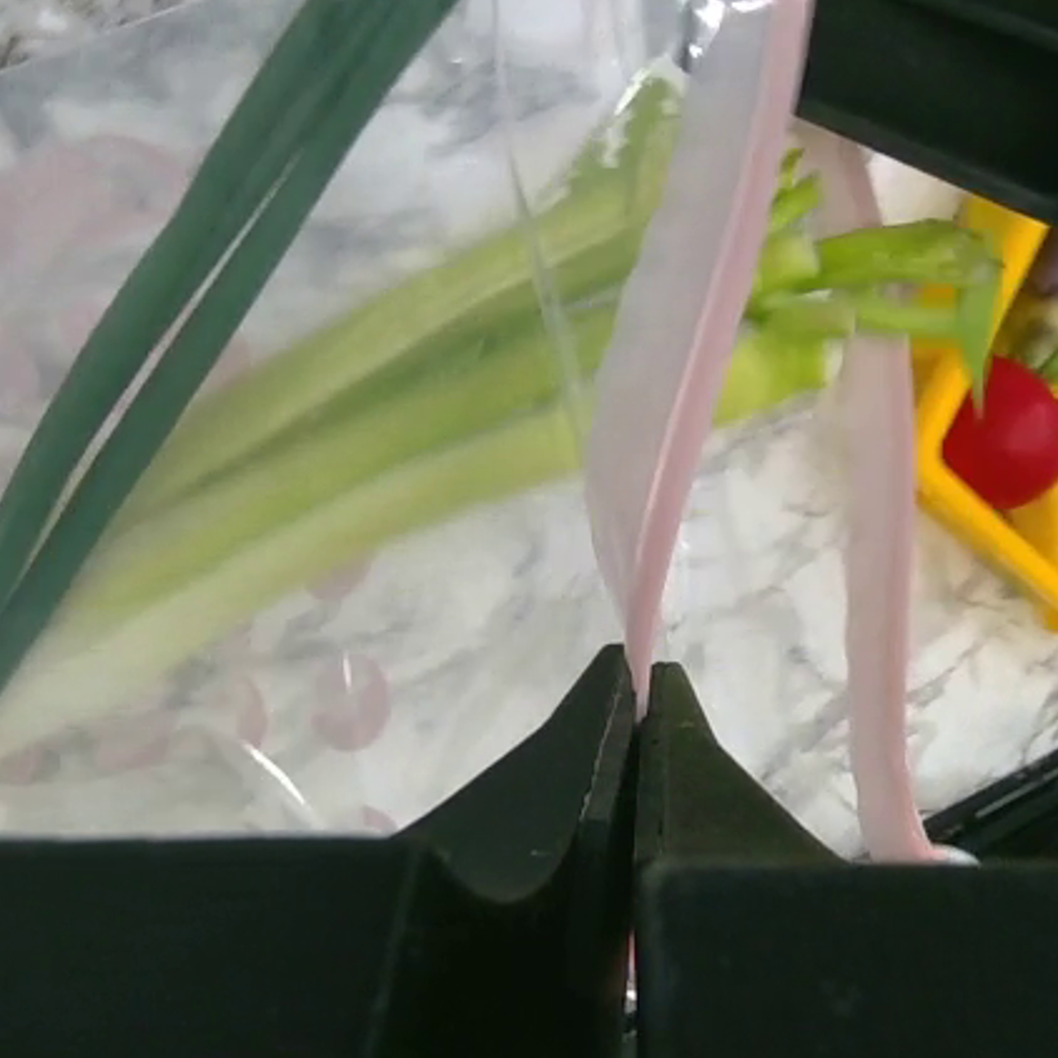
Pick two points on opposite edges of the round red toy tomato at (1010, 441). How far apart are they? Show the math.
Actual span ≈ 5.5 cm
Edge pixels: (976, 492), (1049, 386)
Span in pixels = √((1049 - 976)² + (492 - 386)²) = 129 px
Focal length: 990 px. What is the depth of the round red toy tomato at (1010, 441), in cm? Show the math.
Distance = focal length · actual span / span in pixels = 990 · 5.5 / 129 = 42.2 cm
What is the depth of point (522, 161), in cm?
36.6
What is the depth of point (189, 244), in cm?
31.0
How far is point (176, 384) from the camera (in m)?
0.315
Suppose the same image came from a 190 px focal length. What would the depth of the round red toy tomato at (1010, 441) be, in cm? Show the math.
Distance = focal length · actual span / span in pixels = 190 · 5.5 / 129 = 8.1 cm
